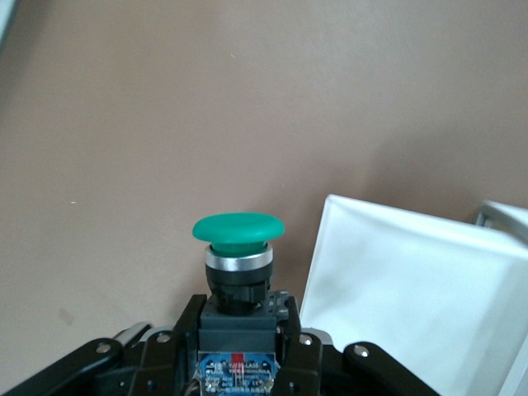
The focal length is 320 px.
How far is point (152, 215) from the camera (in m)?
0.457
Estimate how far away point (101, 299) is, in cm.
51.9
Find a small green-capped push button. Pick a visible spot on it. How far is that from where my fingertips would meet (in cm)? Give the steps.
Where the fingertips would meet: at (245, 315), depth ≈ 16.4 cm
Small green-capped push button: at (235, 234), depth ≈ 12.6 cm
Forward = object depth − fingertip depth = 12.6 − 16.4 = -3.8 cm
Right of the fingertips ≈ -0.1 cm
Down from the fingertips ≈ -4.6 cm
Total distance = √(forward² + right² + down²) = √((-3.8)² + (-0.1)² + (-4.6)²) = 6.0 cm
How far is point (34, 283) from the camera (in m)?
0.541
